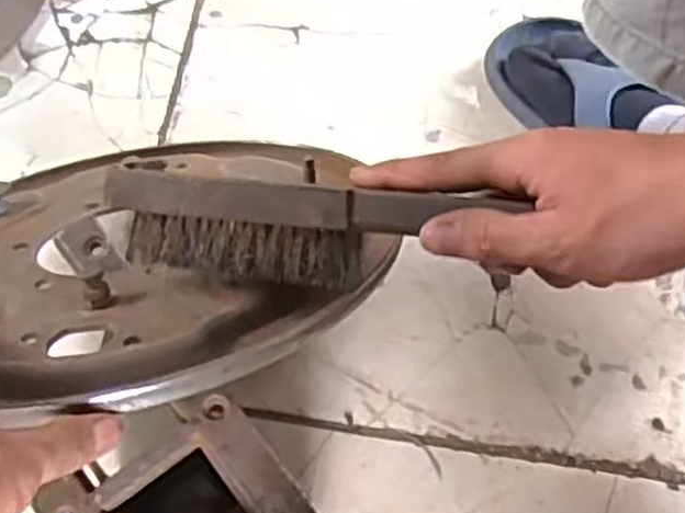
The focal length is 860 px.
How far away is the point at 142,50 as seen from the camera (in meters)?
0.654

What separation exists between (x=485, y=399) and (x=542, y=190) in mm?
247

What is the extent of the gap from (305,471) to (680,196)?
305 millimetres

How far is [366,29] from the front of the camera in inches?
26.53

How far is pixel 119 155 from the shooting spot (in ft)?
1.974

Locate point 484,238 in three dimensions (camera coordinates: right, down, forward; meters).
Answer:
(0.056, -0.007, 0.342)

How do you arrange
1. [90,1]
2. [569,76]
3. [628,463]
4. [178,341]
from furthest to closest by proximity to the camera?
[90,1] → [569,76] → [628,463] → [178,341]

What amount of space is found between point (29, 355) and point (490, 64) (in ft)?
1.353

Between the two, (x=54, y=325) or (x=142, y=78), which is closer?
(x=54, y=325)

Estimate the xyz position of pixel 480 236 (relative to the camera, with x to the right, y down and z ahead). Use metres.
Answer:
(0.054, -0.008, 0.343)

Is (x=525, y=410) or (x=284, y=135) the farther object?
(x=284, y=135)

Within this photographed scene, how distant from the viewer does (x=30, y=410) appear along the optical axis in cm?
33.3

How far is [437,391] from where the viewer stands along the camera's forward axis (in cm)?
55.5

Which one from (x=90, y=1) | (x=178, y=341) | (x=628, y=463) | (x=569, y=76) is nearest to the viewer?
(x=178, y=341)

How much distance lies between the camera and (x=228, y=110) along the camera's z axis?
0.636m

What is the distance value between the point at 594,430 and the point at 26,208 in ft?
1.235

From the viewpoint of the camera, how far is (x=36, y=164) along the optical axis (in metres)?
0.608

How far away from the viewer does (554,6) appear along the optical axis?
68.6 cm

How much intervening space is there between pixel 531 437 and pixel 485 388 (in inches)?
1.61

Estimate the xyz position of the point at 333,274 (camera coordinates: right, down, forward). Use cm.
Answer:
(-0.4, 0.8, 37.8)

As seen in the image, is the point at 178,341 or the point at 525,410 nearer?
the point at 178,341

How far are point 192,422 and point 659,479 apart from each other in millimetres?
302

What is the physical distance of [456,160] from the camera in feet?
1.191
